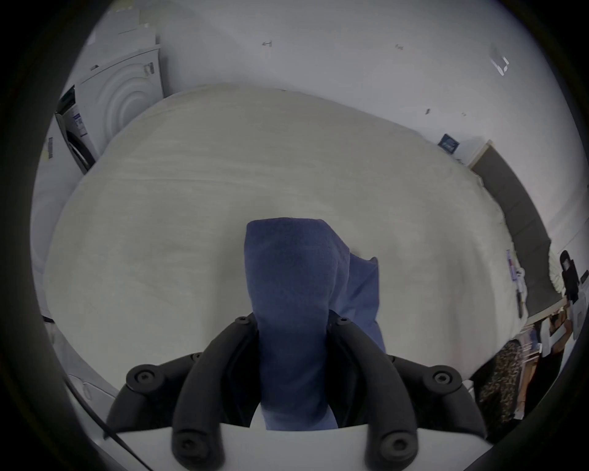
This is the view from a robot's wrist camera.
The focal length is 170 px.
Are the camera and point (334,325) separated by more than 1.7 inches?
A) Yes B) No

A

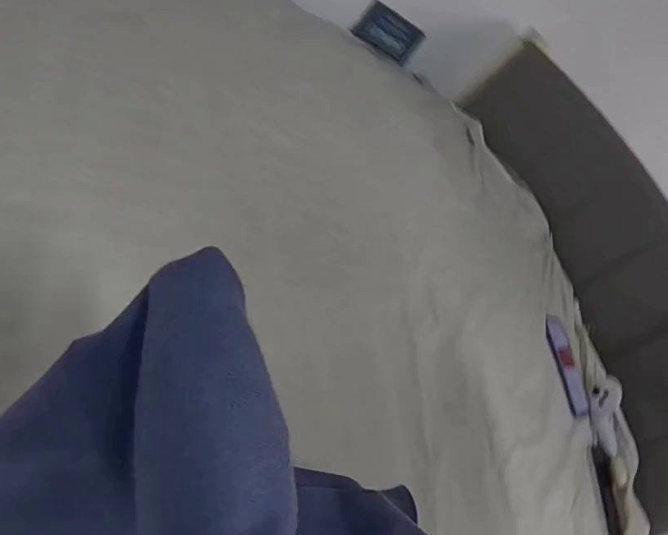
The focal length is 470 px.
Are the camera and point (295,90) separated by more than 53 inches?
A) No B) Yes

A

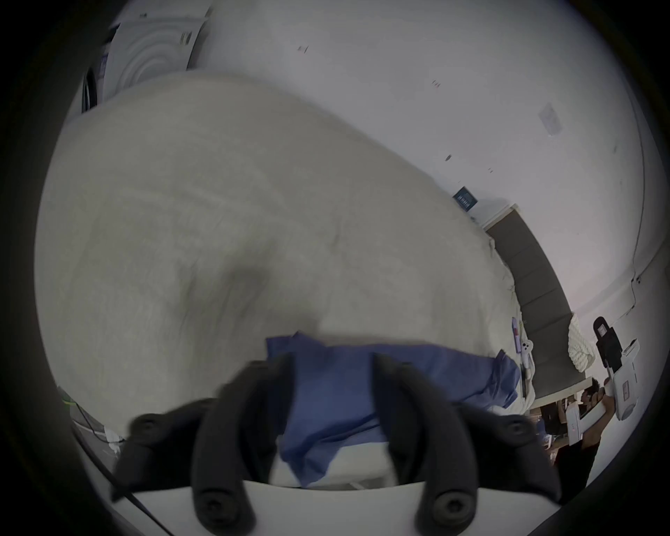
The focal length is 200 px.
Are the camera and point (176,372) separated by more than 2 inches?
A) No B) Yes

B

